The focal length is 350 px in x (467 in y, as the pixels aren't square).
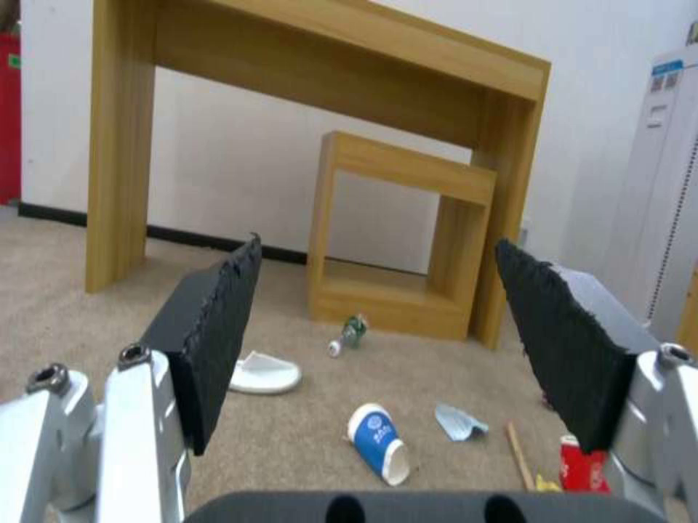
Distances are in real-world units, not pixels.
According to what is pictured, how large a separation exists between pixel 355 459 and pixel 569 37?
205.8 cm

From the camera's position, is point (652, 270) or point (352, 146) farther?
point (652, 270)

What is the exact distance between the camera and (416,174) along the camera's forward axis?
1189mm

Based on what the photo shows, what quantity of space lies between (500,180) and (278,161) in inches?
39.40

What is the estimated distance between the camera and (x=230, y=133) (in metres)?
1.636

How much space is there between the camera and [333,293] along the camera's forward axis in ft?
3.897

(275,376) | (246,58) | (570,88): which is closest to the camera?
(275,376)

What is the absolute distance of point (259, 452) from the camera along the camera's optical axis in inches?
25.09

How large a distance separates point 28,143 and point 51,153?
85 millimetres

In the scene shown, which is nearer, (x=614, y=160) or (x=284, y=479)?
(x=284, y=479)

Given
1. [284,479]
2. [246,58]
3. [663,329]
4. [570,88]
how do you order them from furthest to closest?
[570,88], [663,329], [246,58], [284,479]

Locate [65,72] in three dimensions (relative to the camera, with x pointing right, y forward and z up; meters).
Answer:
(-1.203, 1.457, 0.606)

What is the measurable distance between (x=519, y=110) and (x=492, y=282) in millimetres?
478

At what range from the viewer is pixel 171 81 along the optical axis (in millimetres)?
1559

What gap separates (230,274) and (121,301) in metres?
1.132

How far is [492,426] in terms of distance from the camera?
867 millimetres

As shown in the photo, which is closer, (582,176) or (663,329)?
(663,329)

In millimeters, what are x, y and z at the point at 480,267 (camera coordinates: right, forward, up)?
(515, 1379, -14)

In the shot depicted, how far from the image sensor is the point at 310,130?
1700 mm

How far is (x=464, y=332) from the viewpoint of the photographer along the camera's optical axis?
1303mm

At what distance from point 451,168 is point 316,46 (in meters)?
0.604

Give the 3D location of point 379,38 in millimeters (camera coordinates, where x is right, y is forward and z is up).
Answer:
(89, 1070, 519)

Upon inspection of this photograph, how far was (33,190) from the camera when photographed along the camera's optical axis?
1.494 metres
